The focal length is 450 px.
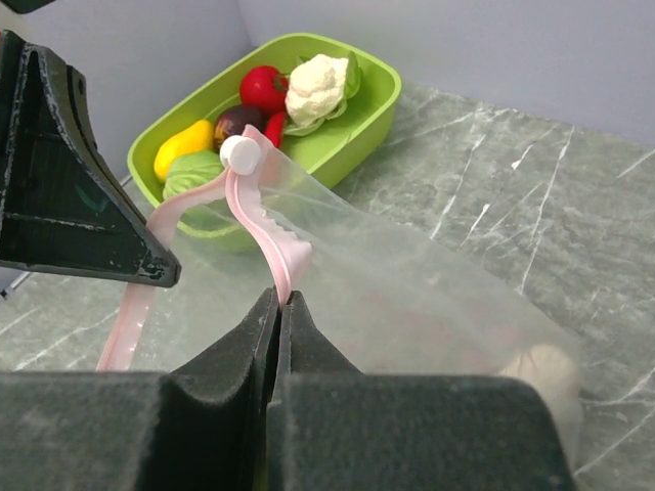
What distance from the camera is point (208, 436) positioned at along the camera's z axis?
0.152 feet

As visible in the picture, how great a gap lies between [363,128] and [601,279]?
0.998ft

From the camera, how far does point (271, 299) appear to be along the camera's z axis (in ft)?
0.437

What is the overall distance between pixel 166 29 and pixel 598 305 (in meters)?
0.733

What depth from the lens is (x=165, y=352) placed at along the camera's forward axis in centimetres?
52.3

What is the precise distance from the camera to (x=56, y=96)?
19.1 centimetres

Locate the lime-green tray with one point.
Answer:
[368,112]

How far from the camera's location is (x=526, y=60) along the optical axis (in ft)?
1.837

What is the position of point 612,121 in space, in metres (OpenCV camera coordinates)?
(0.342, -0.150, 0.551)

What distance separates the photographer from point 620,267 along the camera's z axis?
46.8 cm

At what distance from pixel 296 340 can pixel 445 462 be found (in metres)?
0.070

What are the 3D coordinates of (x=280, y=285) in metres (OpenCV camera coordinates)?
(-0.015, 0.012, 0.137)

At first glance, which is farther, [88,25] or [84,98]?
[88,25]

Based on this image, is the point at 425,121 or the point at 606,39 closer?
the point at 606,39

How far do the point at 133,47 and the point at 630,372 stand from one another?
777 millimetres

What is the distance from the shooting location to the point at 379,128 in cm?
57.8

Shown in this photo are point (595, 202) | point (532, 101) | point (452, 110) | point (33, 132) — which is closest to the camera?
point (33, 132)

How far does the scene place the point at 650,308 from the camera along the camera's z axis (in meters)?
0.440
